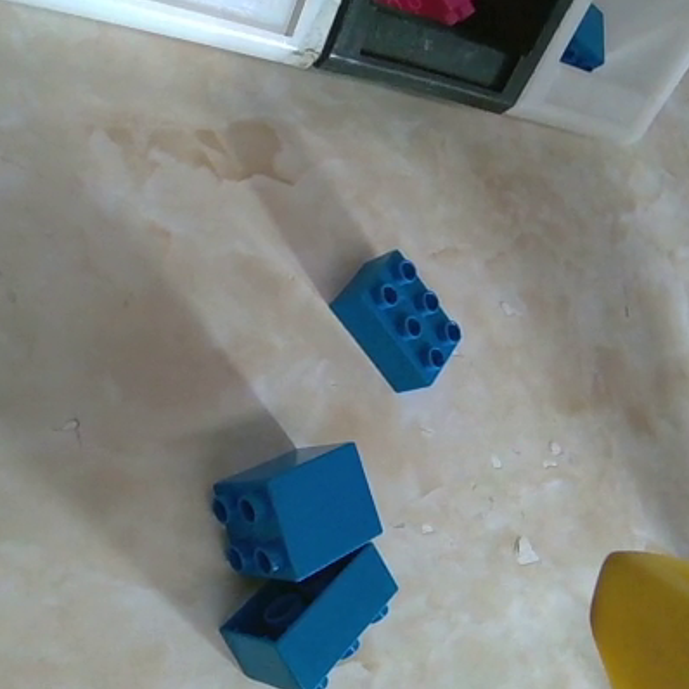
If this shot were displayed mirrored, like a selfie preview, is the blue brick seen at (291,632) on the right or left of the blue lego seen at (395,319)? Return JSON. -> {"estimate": "right"}
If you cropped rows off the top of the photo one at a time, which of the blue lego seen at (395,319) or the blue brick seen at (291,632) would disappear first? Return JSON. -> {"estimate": "the blue lego"}
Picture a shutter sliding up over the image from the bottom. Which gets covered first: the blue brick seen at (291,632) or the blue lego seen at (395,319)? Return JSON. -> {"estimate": "the blue brick"}
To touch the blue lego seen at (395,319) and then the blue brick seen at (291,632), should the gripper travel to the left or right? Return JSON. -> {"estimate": "left"}
